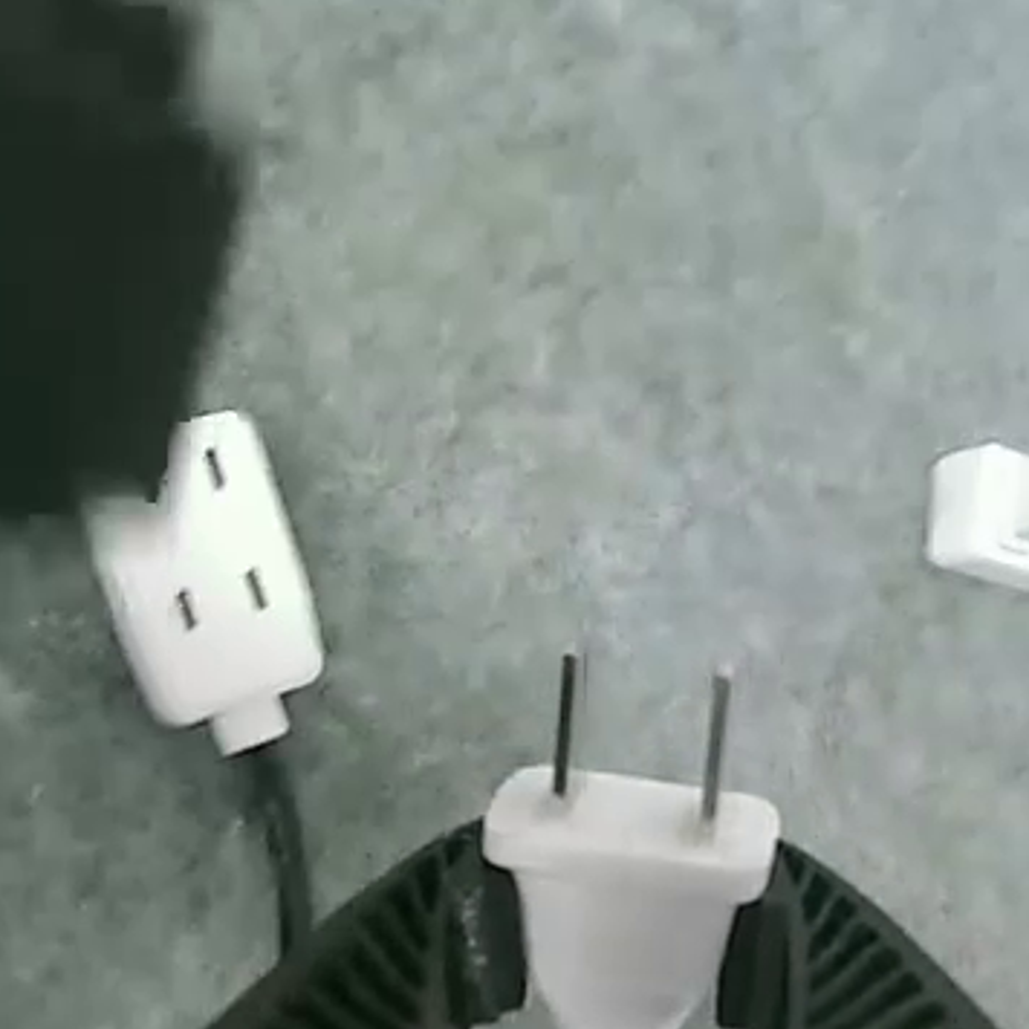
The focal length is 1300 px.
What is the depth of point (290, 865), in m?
0.245
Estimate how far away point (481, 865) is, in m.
0.116
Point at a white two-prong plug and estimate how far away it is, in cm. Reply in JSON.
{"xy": [622, 865], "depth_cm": 11.4}
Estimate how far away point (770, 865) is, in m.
0.116
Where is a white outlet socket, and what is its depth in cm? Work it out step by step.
Location: (200, 573)
Endpoints: (113, 619), (299, 557)
Size in the image = √((299 − 113)² + (619 − 557)²) = 196 px
Actual size ≈ 3.2 cm
Depth = focal length × actual size ÷ size in the image = 1300 × 3.2 ÷ 196 = 21.2 cm
